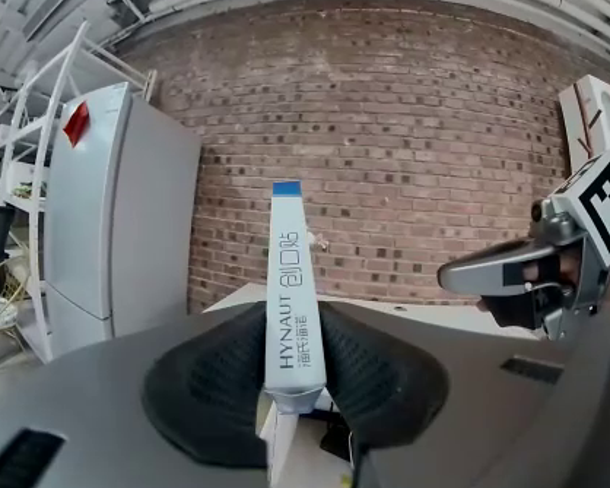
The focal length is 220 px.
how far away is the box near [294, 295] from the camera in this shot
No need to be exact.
110 mm
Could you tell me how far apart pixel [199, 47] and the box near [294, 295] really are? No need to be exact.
1778 mm
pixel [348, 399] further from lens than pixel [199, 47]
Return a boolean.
false
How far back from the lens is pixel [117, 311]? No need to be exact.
690 mm
